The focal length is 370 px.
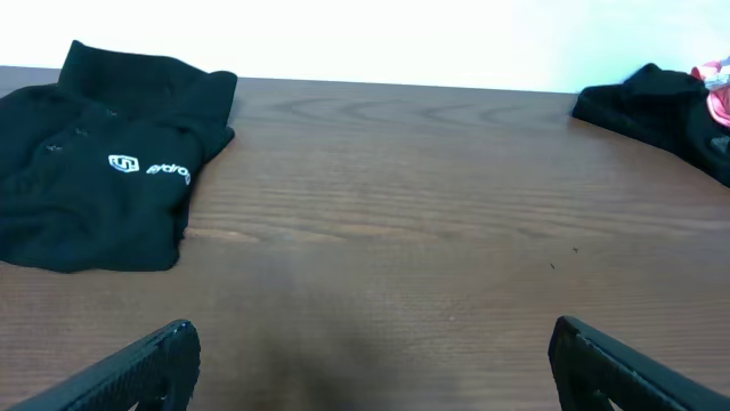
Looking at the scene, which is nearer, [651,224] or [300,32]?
[651,224]

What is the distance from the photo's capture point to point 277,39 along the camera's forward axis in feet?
1.791

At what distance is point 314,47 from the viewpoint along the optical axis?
0.560m

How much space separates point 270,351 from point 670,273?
0.354 meters

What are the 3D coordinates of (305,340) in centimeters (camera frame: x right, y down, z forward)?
(-4.3, 9.1, 25.1)

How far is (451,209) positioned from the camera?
14.65 inches

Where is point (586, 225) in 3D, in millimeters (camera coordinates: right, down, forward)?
(223, 20, 375)

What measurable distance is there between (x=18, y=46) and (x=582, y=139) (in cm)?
79.7

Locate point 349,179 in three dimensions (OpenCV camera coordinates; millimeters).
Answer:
(-19, -28, 392)

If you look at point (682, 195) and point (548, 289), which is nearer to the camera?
point (548, 289)

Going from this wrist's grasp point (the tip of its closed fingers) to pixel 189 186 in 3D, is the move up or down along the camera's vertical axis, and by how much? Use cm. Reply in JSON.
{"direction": "up", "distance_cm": 5.1}

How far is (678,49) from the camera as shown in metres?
0.632

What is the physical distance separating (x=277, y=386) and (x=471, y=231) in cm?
21.7

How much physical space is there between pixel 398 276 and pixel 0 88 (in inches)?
22.01

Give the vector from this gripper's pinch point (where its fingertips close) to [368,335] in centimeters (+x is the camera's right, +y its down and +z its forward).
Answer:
(0.2, 5.6, 16.4)

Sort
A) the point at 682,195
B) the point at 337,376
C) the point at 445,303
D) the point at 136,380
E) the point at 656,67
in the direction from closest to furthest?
the point at 136,380
the point at 337,376
the point at 445,303
the point at 682,195
the point at 656,67

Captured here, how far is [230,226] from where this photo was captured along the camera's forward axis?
0.323 meters

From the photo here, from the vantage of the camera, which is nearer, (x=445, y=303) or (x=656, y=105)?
(x=445, y=303)

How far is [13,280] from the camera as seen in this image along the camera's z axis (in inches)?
10.32

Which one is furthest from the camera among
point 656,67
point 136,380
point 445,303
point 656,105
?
point 656,67

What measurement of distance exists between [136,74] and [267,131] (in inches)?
6.41

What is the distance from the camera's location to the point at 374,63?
1.923 ft

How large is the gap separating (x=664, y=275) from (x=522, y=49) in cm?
41.6

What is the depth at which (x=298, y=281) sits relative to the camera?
0.943 feet

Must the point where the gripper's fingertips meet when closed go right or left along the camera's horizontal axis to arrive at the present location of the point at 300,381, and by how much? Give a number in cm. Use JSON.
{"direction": "left", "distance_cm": 4.1}

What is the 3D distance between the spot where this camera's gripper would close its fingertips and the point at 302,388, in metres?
0.158

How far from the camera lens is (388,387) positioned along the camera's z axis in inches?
9.17
